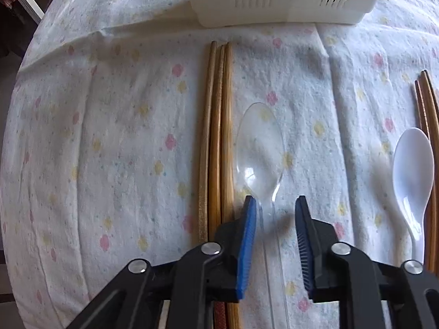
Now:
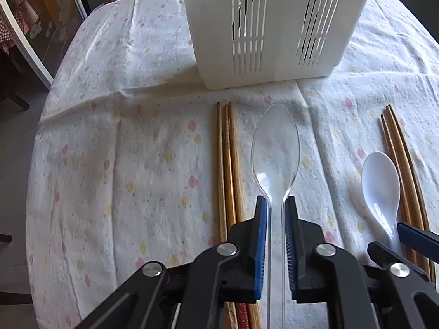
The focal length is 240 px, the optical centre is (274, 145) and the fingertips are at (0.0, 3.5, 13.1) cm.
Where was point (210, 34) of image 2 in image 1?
out of view
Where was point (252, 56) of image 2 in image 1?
out of view
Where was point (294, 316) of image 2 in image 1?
[284, 322]
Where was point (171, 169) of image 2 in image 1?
[146, 125]
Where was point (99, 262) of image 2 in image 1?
[64, 235]
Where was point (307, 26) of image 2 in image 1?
out of view
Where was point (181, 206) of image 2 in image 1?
[154, 173]
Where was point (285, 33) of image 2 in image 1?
out of view
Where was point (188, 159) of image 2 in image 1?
[167, 112]
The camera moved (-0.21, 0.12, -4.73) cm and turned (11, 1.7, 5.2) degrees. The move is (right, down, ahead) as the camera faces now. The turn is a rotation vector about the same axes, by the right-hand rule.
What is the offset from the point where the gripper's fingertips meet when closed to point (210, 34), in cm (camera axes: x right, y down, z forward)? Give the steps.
Same point in image 1: out of view, so can't triangulate
Depth by eye ≈ 15.7 cm
Right of the camera ≈ -4.6 cm
Down from the camera ≈ -8.1 cm
From the fingertips = (right, down, depth) - fingertips = (-4.6, -8.1, 15.7) - (0.0, 3.5, 13.1) = (-4.6, -11.6, 2.6) cm
Between the fingers? no
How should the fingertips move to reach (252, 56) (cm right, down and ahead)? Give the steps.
Same point in image 1: out of view, so can't triangulate
Depth by eye ≈ 18.7 cm
Right of the camera ≈ -1.8 cm
Down from the camera ≈ -7.4 cm
From the fingertips = (right, down, depth) - fingertips = (-1.8, -7.4, 18.7) - (0.0, 3.5, 13.1) = (-1.8, -10.9, 5.6) cm
Between the fingers? no
